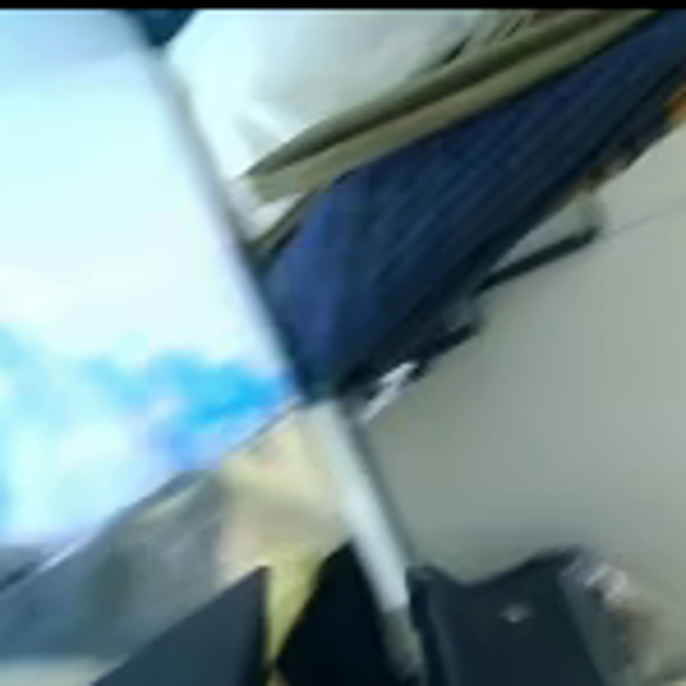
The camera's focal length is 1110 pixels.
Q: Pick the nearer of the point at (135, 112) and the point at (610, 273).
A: point at (135, 112)
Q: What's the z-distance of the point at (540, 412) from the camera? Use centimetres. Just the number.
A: 265
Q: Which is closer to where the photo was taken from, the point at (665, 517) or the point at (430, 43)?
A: point at (430, 43)
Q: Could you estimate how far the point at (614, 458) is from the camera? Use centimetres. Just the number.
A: 262
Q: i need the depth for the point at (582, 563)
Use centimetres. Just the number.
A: 271
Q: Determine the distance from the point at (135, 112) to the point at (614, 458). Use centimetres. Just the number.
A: 182
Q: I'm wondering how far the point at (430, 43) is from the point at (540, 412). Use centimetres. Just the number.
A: 170
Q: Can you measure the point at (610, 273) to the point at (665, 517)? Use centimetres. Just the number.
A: 61
